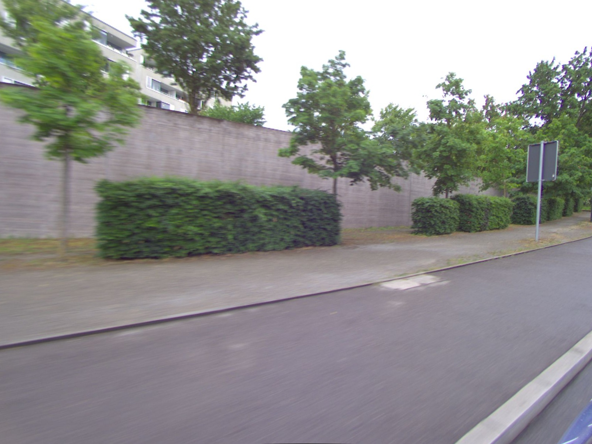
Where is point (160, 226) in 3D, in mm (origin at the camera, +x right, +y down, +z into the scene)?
(-3011, 94, 8302)

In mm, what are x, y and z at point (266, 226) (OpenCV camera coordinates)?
(-815, 127, 10127)

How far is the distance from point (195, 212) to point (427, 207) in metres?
10.8

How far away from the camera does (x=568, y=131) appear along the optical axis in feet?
108

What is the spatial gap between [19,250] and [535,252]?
14.7 meters

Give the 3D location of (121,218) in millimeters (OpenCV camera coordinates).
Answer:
(-3702, -67, 7926)

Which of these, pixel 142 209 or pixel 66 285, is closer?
pixel 66 285

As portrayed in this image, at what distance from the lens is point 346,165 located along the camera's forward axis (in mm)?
11381

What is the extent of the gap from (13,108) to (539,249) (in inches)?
579

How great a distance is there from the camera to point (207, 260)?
853 cm

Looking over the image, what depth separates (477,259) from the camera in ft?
31.3

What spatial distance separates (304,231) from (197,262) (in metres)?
3.82

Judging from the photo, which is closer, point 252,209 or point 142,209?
point 142,209

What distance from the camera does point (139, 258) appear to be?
8210 mm

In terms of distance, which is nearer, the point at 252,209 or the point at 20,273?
the point at 20,273

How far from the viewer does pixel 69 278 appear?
250 inches

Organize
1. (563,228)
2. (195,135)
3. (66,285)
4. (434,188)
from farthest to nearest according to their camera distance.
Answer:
(563,228)
(434,188)
(195,135)
(66,285)

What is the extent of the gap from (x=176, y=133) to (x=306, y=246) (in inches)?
266

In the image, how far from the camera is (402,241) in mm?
13343

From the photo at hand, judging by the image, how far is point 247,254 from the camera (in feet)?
31.9

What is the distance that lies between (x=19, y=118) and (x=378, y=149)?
8.27 m

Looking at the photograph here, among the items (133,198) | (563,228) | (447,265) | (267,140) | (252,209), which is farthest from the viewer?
(563,228)

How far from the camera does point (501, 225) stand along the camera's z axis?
68.0 feet
